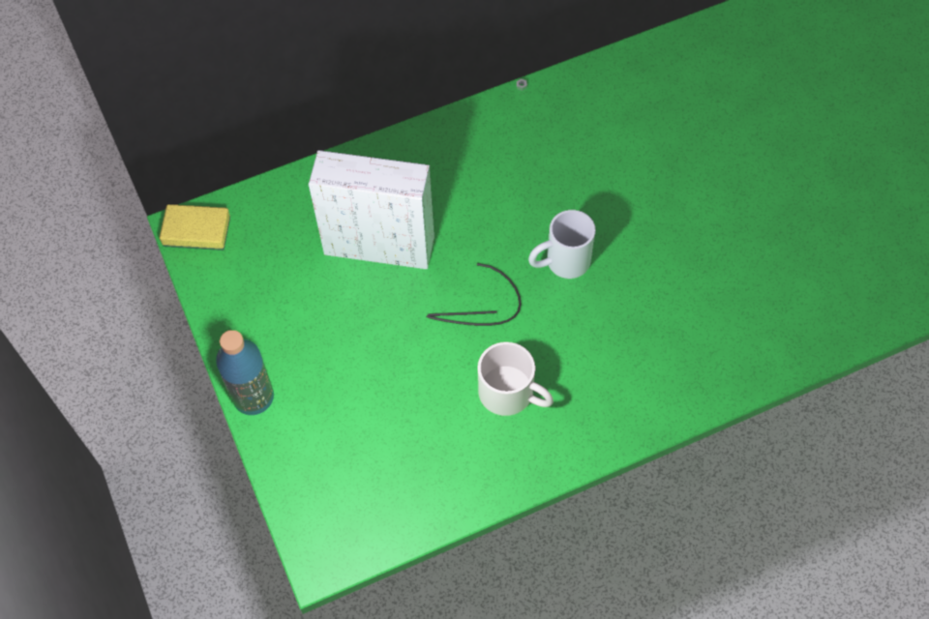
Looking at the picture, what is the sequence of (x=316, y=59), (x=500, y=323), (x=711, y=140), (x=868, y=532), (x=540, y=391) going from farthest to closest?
(x=868, y=532)
(x=316, y=59)
(x=711, y=140)
(x=500, y=323)
(x=540, y=391)

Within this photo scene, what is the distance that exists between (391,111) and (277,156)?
10.07 inches

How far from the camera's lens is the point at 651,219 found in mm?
2042

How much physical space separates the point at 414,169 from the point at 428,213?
0.300ft

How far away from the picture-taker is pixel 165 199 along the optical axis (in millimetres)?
2629

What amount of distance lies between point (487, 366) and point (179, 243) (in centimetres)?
52.8

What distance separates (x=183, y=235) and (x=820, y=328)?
98.5cm

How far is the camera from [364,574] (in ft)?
5.840

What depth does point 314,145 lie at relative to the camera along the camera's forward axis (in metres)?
2.689

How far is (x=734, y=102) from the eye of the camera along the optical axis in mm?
2146

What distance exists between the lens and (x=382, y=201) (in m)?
1.853

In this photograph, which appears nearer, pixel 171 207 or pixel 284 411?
pixel 284 411

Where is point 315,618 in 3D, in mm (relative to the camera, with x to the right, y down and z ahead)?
(-296, 615, 2574)

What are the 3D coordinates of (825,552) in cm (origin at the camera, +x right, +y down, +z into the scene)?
(73.2, 49.3, 262.0)

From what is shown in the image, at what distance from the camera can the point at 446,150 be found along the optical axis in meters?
2.110

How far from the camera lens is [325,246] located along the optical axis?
1.996 meters
